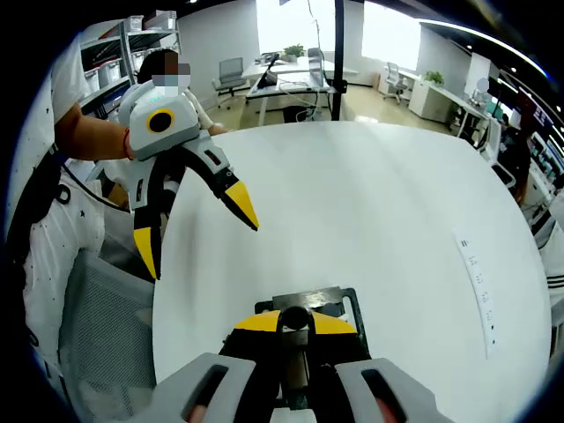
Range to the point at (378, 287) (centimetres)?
approx. 24.3 cm
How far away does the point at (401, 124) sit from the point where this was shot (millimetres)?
approx. 2168 mm
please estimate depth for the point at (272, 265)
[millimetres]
approx. 273 mm
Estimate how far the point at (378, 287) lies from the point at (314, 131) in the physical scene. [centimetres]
approx. 45.2 cm
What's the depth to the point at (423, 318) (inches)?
approx. 8.1 in
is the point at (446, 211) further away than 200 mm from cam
yep
